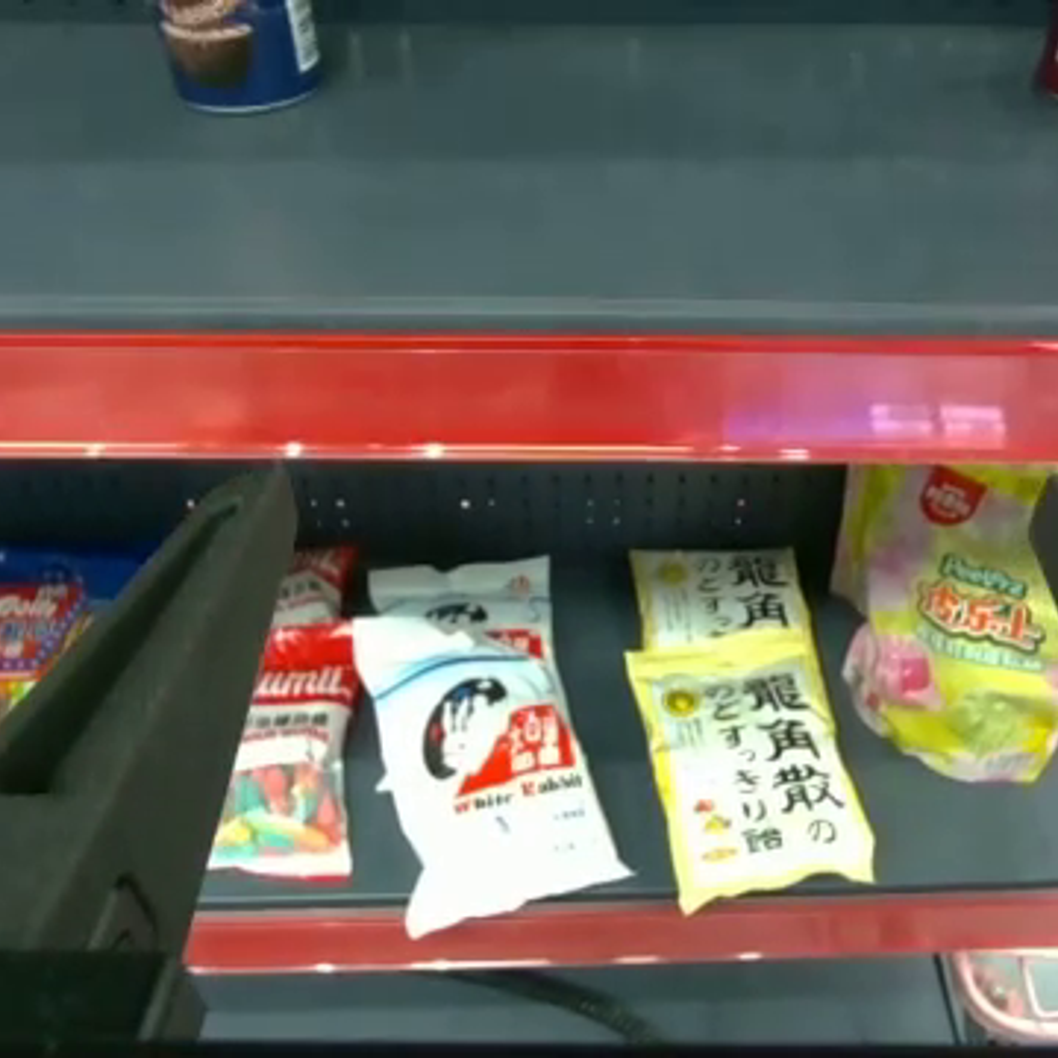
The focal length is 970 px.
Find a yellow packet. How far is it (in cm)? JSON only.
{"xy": [765, 821], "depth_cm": 58.1}
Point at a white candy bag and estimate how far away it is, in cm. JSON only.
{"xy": [486, 762], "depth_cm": 57.9}
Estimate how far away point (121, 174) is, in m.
0.368
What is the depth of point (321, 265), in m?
0.316
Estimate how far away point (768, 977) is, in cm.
87.1
